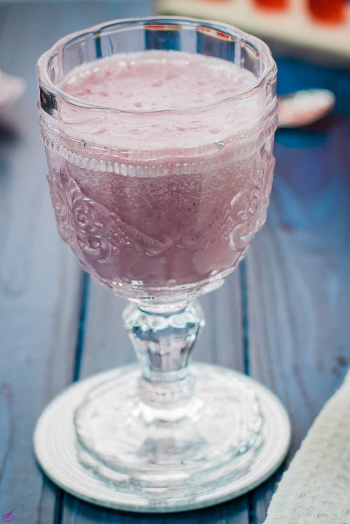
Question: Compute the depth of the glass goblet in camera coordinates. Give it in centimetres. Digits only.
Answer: 42.0

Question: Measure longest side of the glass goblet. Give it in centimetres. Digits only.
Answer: 17.6

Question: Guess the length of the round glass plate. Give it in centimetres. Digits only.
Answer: 9.5

